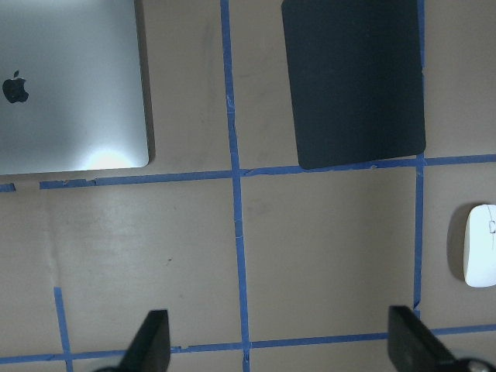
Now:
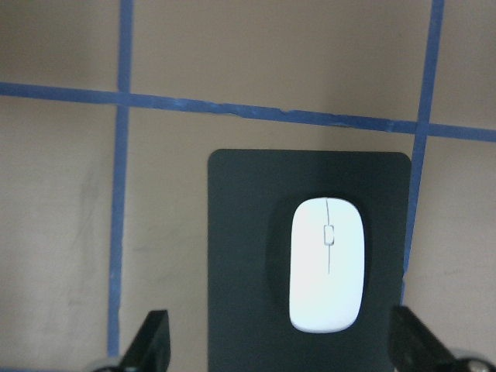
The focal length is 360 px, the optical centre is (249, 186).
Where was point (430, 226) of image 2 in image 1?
[436, 50]
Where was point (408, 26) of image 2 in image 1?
out of view
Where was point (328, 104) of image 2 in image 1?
out of view
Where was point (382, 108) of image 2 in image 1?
out of view
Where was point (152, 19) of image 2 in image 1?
out of view
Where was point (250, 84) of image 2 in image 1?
out of view
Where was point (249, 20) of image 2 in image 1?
out of view
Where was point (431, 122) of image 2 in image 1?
out of view
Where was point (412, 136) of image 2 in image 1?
out of view
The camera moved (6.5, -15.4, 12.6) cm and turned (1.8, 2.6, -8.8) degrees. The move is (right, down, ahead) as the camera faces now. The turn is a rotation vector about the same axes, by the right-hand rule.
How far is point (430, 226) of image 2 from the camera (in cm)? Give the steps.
Same point in image 1: (436, 50)
Lens distortion: small
With the camera's turn undone = (436, 50) rotated by (-1.8, -2.6, 8.8) degrees = (431, 94)
Disparity in y = 94 - 226 = -132 px
Pixels from centre = 94 - 186 = -92 px
Depth = (focal length · move down - pixels from centre · move ahead) / disparity = (360 · (-15.4) - (-92) · 12.6) / (-132) = (-5544 - (-1159.2)) / (-132) = -4384.8 / (-132) = 33.2 cm
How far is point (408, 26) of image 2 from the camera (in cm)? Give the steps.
Same point in image 1: out of view, so can't triangulate
Depth ≈ 30.4 cm
